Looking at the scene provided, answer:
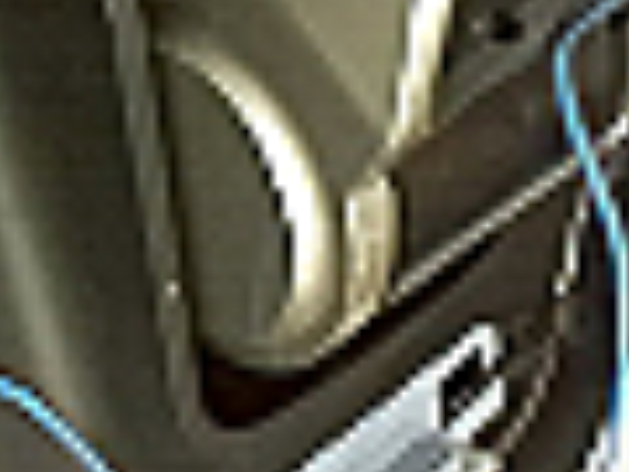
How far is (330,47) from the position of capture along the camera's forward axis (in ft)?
0.796

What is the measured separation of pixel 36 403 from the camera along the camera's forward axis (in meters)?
0.291

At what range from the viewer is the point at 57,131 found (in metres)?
0.267

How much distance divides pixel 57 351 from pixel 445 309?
0.719ft

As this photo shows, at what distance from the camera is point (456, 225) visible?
0.298m

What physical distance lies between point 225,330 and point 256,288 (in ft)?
0.086

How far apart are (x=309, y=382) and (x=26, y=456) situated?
114 millimetres

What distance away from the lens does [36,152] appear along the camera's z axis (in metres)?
0.271

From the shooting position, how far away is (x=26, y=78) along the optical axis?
10.32 inches

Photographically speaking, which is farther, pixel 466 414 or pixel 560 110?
pixel 466 414

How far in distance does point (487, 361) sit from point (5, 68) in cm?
30.9

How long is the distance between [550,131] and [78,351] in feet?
0.556

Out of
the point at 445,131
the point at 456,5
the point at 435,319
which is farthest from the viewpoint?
the point at 435,319

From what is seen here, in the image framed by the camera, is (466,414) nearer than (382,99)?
No

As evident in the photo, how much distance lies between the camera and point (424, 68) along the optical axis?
240 mm

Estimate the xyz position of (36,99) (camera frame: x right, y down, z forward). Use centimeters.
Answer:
(-8.0, -4.0, 26.4)

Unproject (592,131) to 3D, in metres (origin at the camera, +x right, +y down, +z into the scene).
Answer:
(0.092, -0.036, 0.349)

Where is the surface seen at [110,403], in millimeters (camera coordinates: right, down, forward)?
(-68, 57, 309)

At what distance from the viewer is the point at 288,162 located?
251 millimetres

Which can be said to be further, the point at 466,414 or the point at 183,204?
the point at 466,414

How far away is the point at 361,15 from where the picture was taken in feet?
0.777

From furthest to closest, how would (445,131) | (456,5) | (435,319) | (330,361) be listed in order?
(435,319)
(330,361)
(445,131)
(456,5)

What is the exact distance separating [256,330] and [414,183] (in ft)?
0.205
